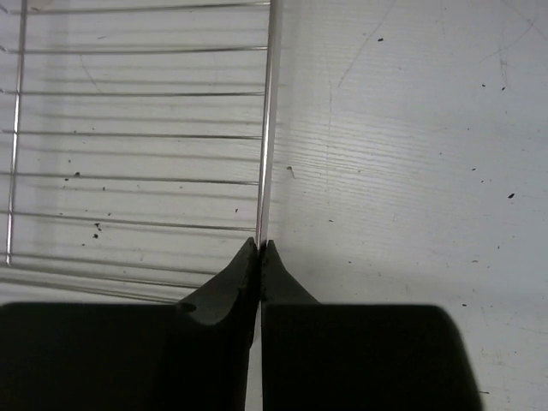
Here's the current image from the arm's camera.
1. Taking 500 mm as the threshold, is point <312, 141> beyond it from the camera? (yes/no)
no
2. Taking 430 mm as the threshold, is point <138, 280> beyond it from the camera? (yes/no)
no
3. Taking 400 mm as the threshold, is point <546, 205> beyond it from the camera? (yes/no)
no
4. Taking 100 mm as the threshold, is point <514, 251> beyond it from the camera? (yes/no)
yes
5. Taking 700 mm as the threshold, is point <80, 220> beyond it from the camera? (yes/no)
no
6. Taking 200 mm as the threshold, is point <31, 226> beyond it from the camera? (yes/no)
yes
